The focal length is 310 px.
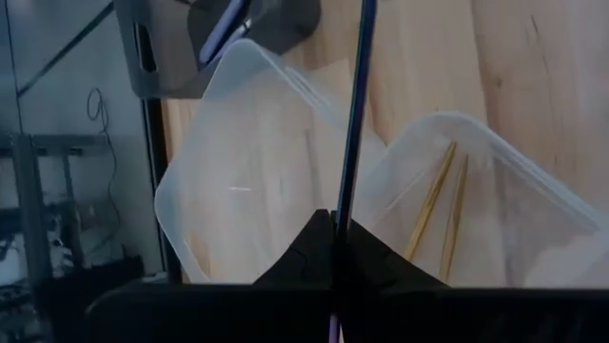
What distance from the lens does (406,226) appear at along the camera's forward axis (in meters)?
0.238

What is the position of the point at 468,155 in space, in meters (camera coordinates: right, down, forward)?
(0.111, -0.013, 0.209)

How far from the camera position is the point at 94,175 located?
96.69 inches

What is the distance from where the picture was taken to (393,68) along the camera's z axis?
0.775ft

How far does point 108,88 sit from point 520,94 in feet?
8.557

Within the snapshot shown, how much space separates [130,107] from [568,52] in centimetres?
233.5

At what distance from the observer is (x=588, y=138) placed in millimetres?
174

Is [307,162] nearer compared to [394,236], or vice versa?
[394,236]

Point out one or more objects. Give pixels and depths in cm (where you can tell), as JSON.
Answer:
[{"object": "handle", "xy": [354, 143]}, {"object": "tubs", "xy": [257, 171], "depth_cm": 32.6}]

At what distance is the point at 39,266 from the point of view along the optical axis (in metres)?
2.016

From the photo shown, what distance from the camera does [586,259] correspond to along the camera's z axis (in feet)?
0.582

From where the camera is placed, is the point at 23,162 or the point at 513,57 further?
the point at 23,162

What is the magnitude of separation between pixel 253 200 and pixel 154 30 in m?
0.224

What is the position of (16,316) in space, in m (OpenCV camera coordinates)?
(-2.014, 0.987, 2.126)

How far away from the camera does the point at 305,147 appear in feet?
0.943

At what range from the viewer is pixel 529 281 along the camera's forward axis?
19.4cm

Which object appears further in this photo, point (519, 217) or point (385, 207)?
point (385, 207)

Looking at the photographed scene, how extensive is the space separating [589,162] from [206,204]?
0.354m
